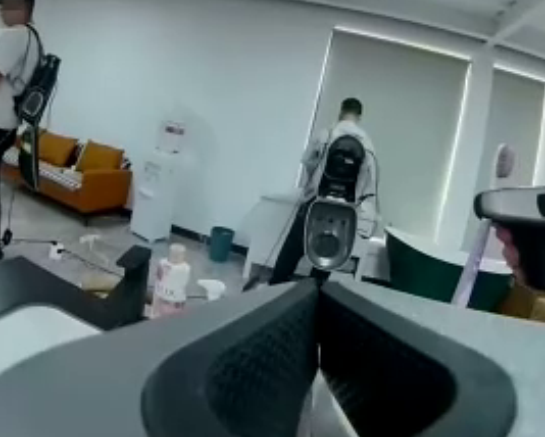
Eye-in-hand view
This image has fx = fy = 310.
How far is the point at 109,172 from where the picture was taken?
Approximately 2.71 metres.
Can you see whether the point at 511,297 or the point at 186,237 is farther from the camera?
The point at 186,237.
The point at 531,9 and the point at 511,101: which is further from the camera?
The point at 511,101.
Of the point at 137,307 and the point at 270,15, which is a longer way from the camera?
The point at 270,15.
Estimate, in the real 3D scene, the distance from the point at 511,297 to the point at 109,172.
Approximately 3.61 metres.
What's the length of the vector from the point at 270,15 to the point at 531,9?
Approximately 2.29 metres.
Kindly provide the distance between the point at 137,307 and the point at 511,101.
Approximately 3.32 metres.
